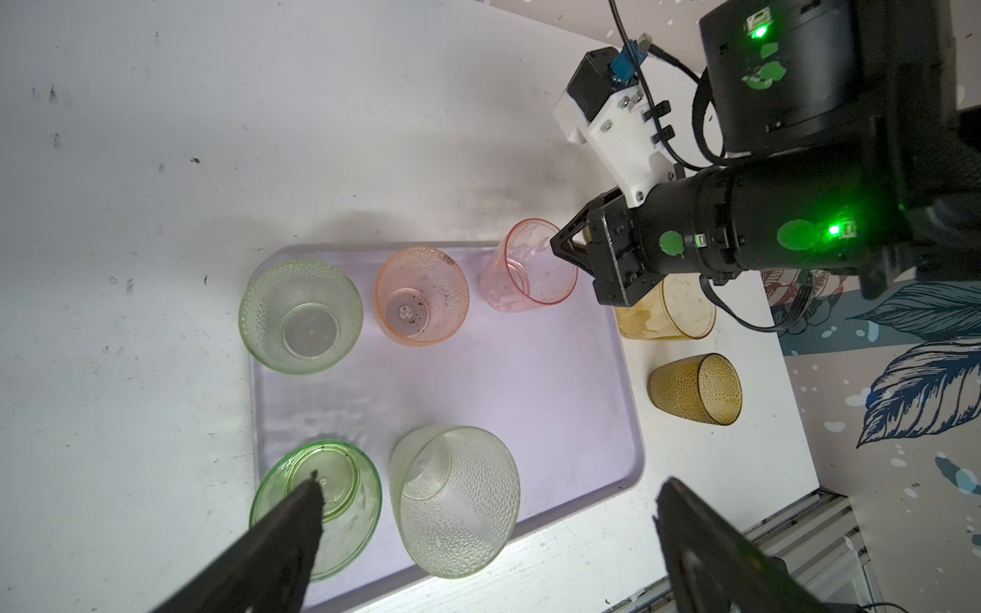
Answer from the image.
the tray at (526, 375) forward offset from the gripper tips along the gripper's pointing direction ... 23.8 centimetres
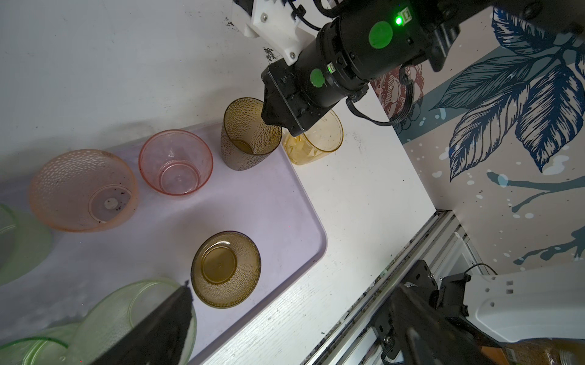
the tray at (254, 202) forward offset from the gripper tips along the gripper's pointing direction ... 22.5 centimetres
